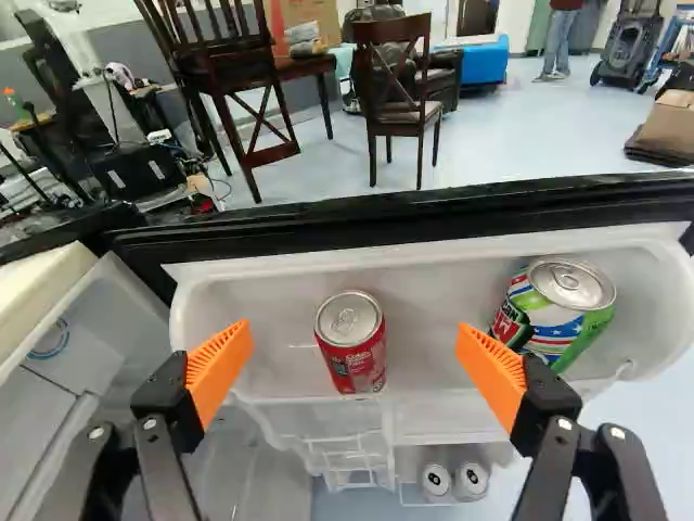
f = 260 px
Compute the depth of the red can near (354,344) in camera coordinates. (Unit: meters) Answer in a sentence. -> The red can near (354,344) appears at a camera distance of 0.185 m.
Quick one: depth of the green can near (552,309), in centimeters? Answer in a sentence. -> The distance from the camera to the green can near (552,309) is 17.4 cm.
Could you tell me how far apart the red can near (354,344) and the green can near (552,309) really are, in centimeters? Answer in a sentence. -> The estimated distance from the green can near (552,309) to the red can near (354,344) is 13.7 cm.
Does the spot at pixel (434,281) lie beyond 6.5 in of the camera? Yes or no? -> yes
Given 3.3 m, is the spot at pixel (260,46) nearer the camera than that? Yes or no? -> yes
